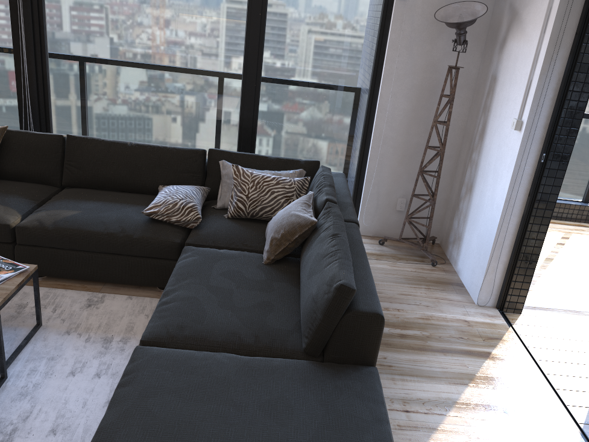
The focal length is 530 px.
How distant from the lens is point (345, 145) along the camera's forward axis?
4190 mm

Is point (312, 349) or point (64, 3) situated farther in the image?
point (64, 3)

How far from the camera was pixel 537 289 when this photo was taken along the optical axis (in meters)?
3.88

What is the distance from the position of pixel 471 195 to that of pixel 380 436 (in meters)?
2.38

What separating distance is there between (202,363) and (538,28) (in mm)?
2561

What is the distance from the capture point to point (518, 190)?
3.19m

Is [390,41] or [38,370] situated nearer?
[38,370]

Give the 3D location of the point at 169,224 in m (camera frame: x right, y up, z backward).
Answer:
(-0.76, -0.02, -3.23)

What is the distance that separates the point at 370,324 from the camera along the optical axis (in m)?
2.13

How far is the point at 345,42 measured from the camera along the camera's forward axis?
3.91 meters

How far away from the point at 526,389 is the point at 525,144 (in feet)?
4.47

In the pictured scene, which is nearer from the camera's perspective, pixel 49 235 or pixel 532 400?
pixel 532 400

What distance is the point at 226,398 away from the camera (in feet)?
6.12

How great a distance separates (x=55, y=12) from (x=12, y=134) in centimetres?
95

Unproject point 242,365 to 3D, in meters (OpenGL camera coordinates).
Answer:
(-0.20, -0.56, -2.07)

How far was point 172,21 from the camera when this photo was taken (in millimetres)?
3856

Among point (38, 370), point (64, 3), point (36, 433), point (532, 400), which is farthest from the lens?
point (64, 3)

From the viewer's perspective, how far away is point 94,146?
3.63 m

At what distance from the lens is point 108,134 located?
4165mm

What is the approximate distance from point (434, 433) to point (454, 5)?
2714 mm

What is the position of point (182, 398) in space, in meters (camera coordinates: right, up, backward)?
(-0.39, -0.61, -1.85)

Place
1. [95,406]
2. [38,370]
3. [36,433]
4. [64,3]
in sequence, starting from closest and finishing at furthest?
[36,433] → [95,406] → [38,370] → [64,3]

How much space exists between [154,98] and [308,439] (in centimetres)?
306
